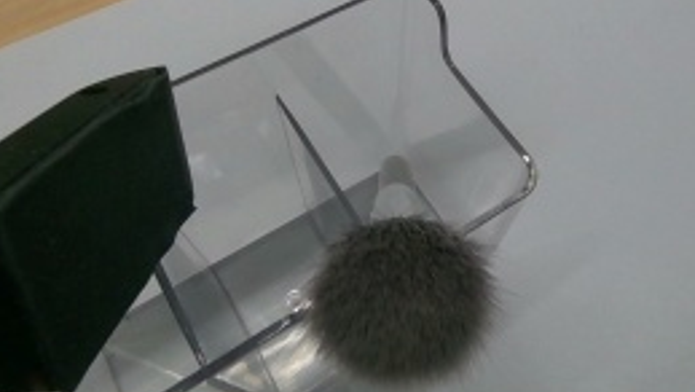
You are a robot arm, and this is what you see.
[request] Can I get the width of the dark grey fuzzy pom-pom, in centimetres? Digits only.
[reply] 2.6
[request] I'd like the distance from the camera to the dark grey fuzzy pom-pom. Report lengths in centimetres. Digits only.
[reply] 8.2
